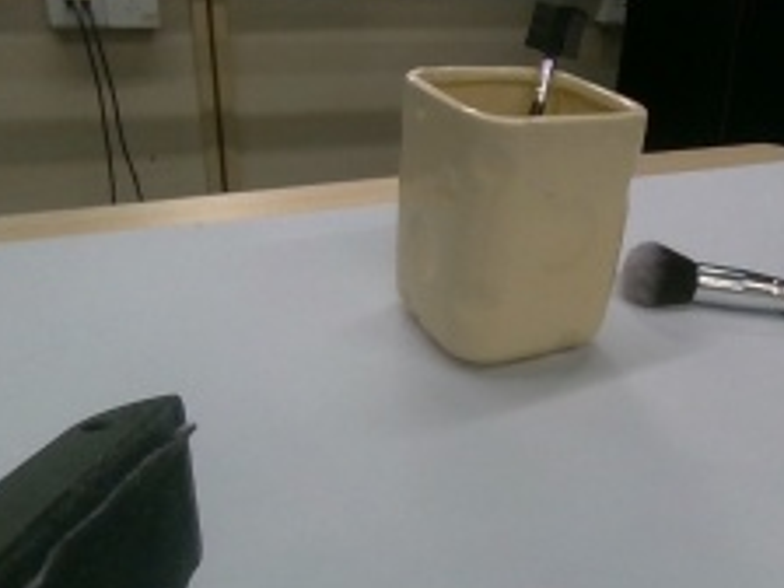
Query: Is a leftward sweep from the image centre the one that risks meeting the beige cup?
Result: No.
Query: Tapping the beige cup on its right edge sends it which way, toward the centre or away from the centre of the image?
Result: Toward the centre.
